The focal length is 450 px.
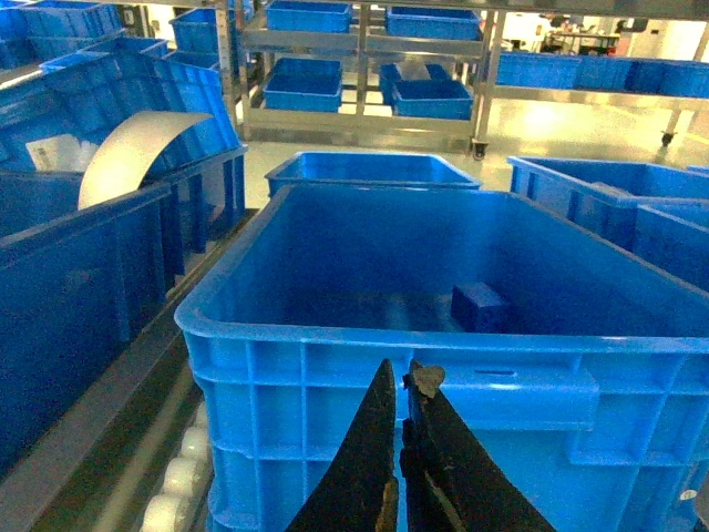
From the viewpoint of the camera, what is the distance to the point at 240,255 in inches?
12.57

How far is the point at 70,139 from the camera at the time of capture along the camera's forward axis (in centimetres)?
59.2

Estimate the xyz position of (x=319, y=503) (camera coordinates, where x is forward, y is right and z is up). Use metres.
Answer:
(0.066, -0.006, -0.033)

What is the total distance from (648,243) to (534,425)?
453 millimetres

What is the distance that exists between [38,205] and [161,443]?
376 millimetres

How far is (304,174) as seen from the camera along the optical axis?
1006 millimetres

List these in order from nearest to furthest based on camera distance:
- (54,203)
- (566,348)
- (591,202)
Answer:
(566,348), (54,203), (591,202)

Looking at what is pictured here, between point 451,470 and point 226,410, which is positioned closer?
point 451,470

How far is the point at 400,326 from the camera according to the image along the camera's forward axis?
56.7 centimetres

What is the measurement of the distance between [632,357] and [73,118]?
0.674 metres

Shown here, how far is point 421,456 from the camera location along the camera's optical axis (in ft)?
0.265

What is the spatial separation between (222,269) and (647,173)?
1071 millimetres

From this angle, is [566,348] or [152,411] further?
[152,411]

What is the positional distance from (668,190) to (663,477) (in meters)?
0.908

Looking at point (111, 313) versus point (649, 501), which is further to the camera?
point (111, 313)

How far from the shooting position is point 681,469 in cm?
24.8

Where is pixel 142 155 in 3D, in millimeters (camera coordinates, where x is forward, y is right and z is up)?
(522, -258, 144)

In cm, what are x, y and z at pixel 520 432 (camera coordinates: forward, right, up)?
(23.9, 8.4, -8.3)

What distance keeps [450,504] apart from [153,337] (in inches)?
18.99

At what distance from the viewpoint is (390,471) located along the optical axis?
0.068m

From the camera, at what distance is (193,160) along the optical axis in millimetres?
692

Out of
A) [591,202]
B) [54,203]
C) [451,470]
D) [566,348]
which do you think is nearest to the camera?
[451,470]

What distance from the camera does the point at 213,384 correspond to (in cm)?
22.6
